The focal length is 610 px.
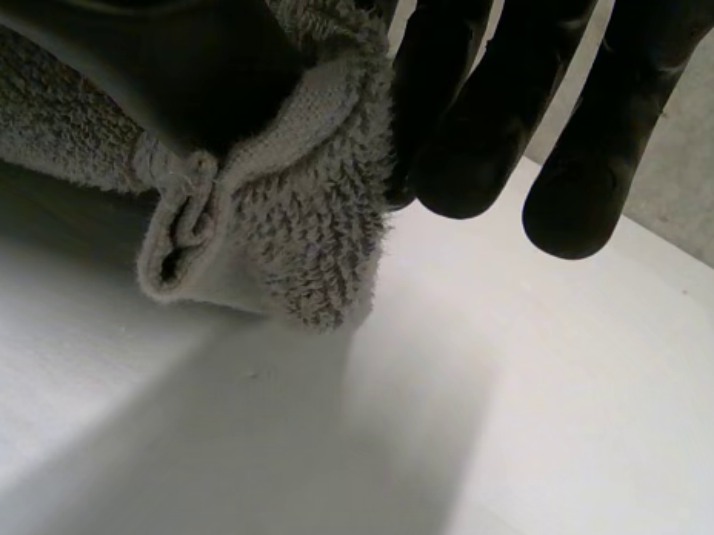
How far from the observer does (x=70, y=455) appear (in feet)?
0.47

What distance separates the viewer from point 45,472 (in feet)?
0.46

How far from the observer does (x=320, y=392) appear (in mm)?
200

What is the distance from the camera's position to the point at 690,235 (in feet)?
2.13

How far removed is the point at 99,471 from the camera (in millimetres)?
145

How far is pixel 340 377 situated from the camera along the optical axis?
0.21m

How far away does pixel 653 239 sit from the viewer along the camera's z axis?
62.6 centimetres

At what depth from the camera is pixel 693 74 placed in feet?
1.95
